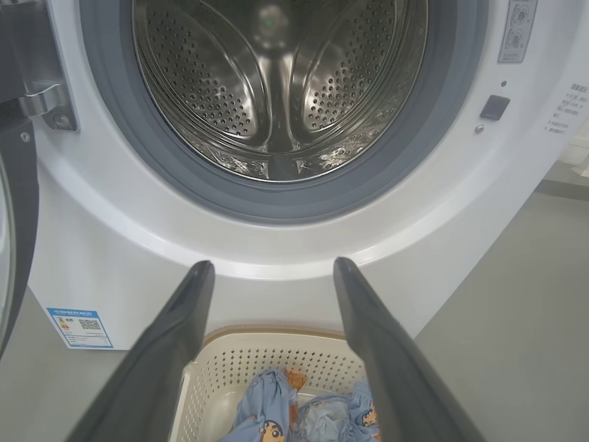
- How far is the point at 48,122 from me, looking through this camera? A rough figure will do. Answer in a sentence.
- The point at 48,122 appears at a camera distance of 0.24 m.
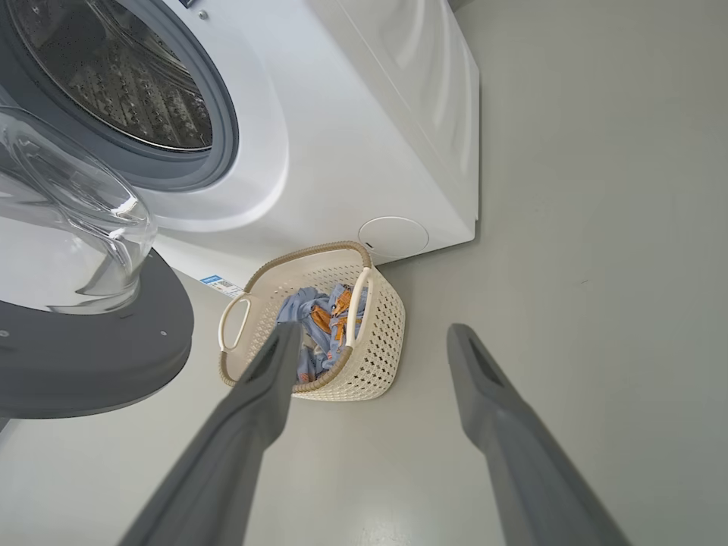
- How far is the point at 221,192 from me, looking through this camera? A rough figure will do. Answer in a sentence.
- The point at 221,192 appears at a camera distance of 0.58 m.
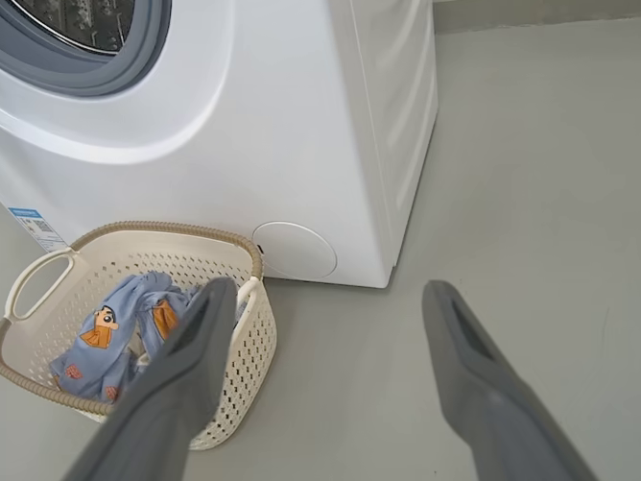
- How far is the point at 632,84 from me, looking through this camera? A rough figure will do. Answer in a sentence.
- The point at 632,84 appears at a camera distance of 0.78 m.
